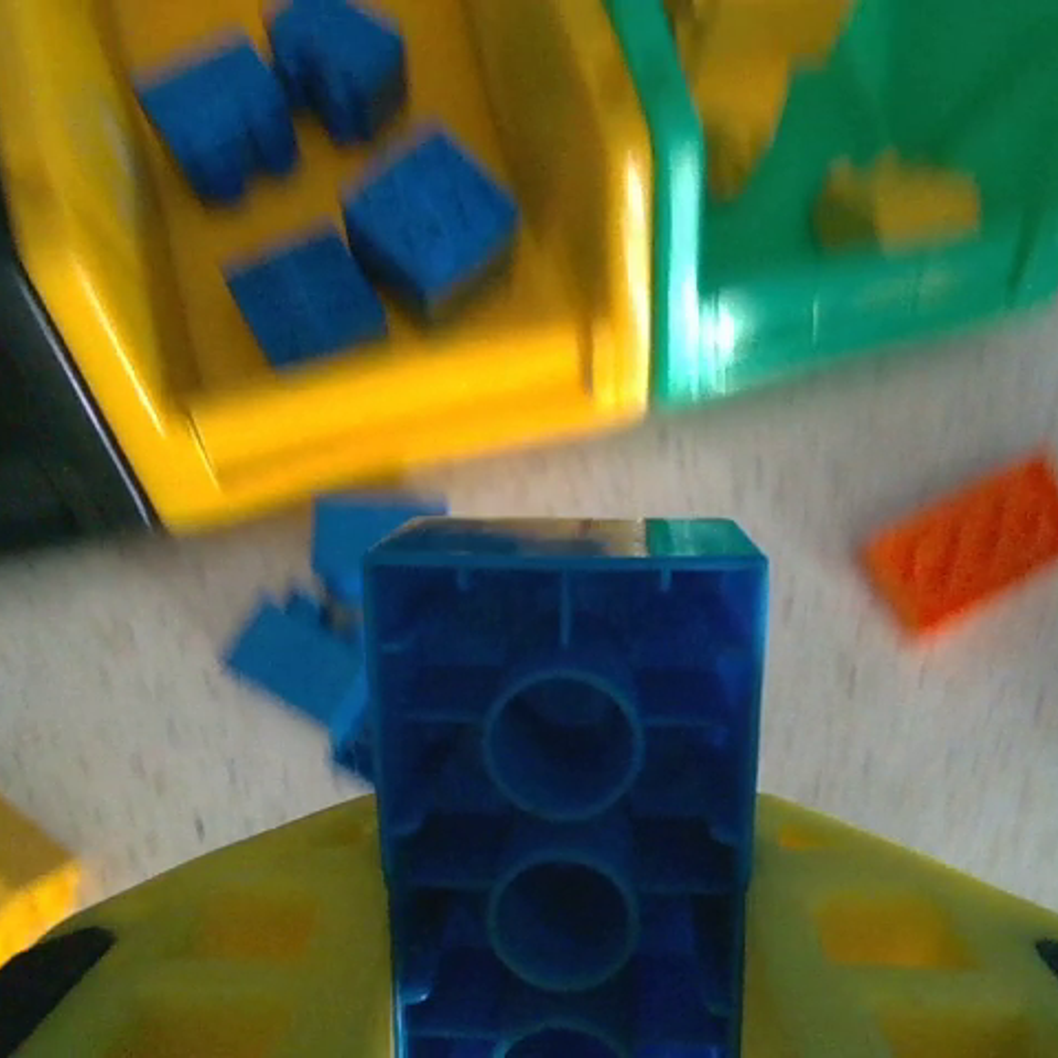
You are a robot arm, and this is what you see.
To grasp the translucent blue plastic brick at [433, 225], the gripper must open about 3.7 cm.
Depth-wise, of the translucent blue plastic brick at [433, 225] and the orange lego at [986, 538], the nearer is the translucent blue plastic brick.
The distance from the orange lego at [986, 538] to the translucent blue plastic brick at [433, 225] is 17.6 cm.
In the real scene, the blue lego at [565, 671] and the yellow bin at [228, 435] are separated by 14.6 cm, point to point.
